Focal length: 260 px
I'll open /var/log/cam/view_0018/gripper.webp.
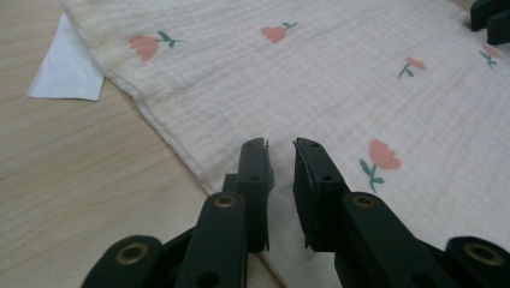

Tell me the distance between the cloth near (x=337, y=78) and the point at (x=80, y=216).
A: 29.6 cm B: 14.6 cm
B

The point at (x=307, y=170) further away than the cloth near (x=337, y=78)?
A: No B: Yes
A

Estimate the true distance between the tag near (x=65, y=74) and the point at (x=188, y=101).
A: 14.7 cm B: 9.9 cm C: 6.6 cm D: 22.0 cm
C

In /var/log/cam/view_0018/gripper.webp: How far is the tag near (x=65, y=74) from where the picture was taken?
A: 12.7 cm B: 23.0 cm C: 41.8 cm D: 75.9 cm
A

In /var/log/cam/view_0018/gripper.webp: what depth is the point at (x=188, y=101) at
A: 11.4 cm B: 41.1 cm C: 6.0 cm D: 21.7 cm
A

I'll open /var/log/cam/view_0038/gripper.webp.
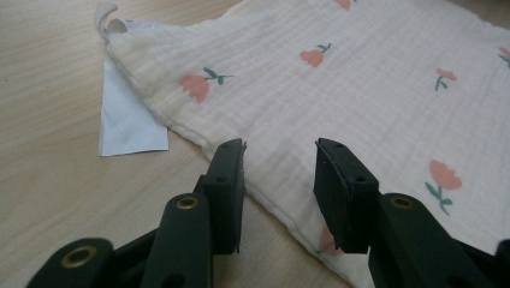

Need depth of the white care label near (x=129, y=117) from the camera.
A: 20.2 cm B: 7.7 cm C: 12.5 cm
C

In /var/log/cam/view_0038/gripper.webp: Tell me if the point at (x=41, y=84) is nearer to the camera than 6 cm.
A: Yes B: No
B

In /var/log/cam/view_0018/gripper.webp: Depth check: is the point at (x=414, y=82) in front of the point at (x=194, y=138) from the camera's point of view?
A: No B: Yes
A

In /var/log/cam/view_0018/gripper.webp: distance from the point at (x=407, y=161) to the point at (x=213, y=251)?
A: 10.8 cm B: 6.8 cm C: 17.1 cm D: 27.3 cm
A

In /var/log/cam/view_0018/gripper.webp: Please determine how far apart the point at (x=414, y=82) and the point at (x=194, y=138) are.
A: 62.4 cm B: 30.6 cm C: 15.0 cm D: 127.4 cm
C

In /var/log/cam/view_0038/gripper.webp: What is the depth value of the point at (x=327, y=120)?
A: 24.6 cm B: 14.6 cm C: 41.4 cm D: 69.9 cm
B

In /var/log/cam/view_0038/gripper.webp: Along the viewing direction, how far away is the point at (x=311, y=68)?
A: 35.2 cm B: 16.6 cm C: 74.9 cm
B

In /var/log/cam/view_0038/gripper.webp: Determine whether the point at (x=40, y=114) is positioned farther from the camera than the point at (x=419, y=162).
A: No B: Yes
A

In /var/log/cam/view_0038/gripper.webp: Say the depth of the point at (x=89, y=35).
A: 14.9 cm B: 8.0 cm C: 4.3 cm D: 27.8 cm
A

